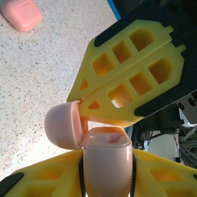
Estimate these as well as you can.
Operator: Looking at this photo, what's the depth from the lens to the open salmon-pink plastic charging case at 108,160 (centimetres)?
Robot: ~6.4cm
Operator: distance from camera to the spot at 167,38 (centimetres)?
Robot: ~7.5cm
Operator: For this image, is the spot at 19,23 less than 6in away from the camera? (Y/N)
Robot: N
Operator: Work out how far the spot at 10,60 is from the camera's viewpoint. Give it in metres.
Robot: ~0.231m
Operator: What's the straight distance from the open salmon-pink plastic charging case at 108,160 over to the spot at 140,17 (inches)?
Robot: ~2.7in
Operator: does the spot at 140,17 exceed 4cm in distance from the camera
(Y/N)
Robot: Y
